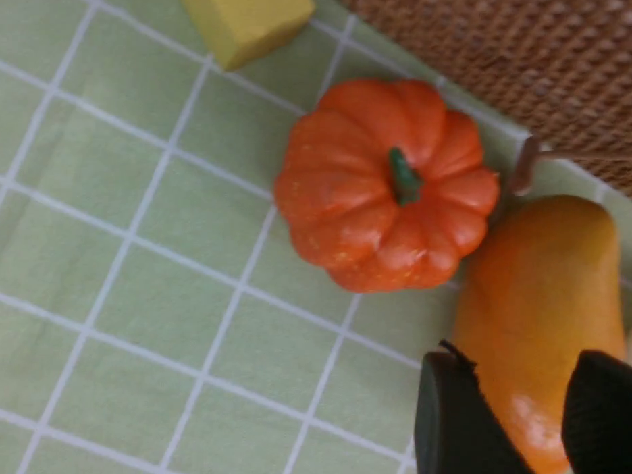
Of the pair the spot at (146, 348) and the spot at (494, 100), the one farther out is the spot at (494, 100).
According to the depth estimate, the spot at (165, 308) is 24.0 cm from the camera.
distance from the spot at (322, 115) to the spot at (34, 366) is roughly 14.3 cm
